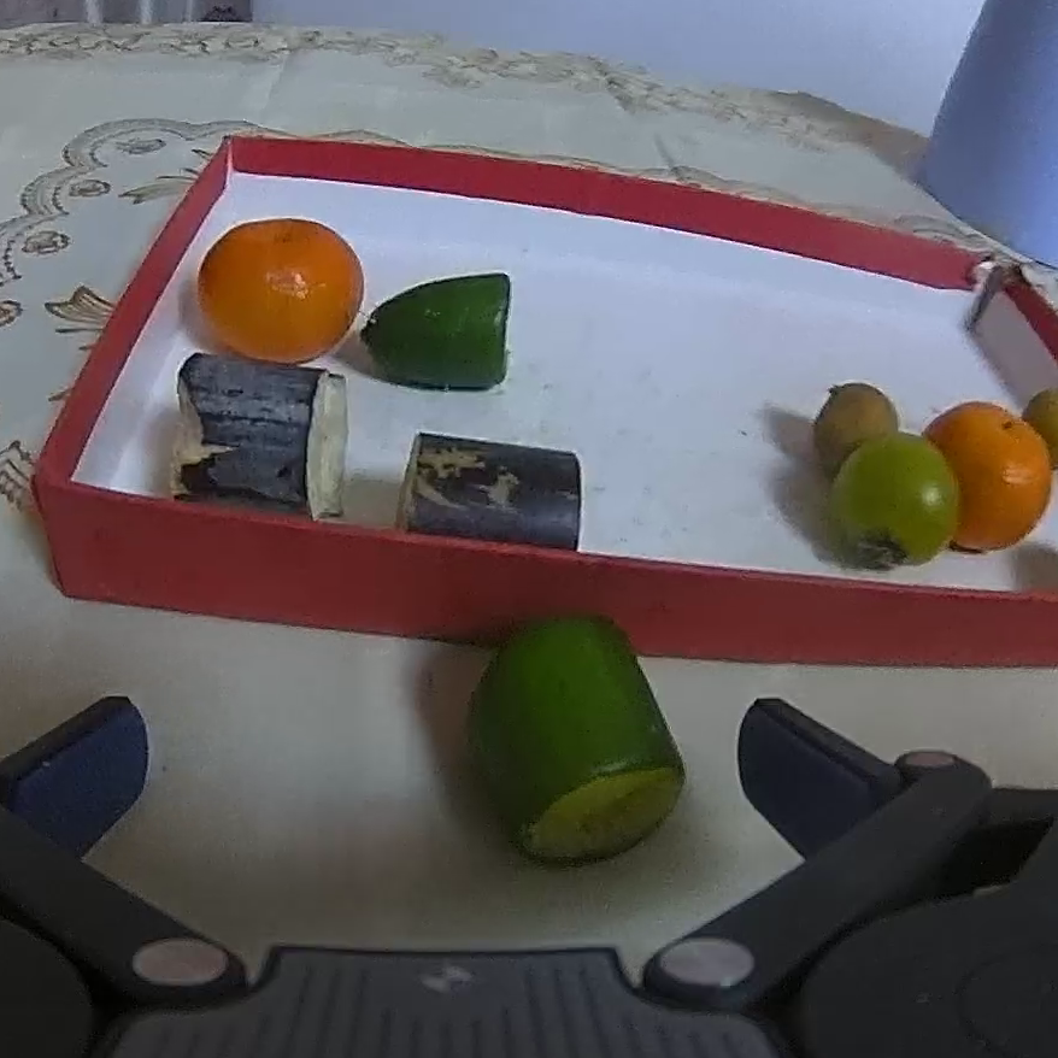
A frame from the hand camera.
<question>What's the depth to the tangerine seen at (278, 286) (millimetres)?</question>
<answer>228</answer>
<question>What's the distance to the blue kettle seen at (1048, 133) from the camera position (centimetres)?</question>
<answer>41.7</answer>
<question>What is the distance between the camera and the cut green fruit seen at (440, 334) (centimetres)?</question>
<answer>22.9</answer>
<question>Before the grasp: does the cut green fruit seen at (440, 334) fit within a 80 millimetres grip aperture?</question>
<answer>yes</answer>
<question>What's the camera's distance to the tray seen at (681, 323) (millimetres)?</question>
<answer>292</answer>
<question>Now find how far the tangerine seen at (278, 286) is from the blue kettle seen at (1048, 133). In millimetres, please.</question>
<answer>472</answer>
